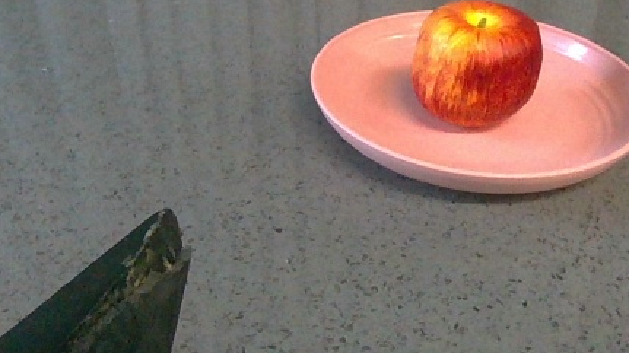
Input: How far is it from the fingertips to the plate @ (585, 115) (centimetres)?
Output: 27.1cm
Input: Please estimate the fingertips' distance from the apple @ (477, 48). I need it in centimetres.
Output: 20.4cm
